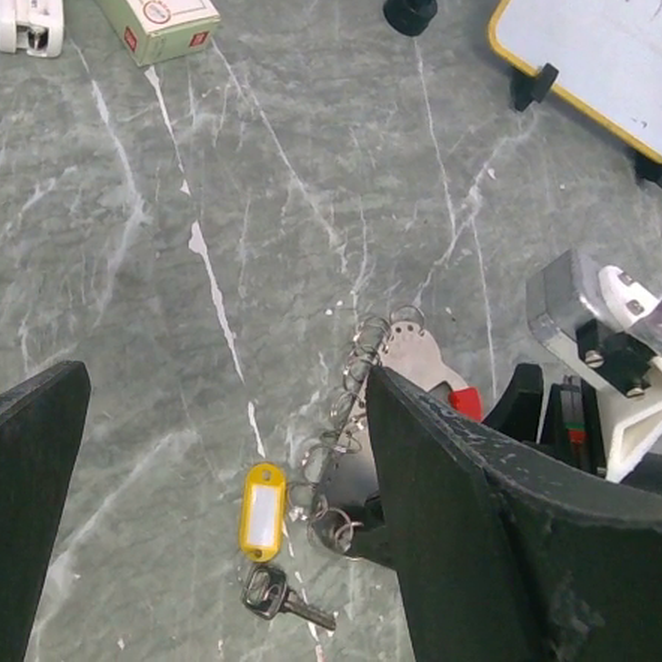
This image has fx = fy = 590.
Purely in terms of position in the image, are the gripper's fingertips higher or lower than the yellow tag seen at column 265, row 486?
higher
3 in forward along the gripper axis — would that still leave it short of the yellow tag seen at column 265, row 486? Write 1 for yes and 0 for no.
0
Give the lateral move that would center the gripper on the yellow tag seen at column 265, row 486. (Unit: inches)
right: 0.3 in
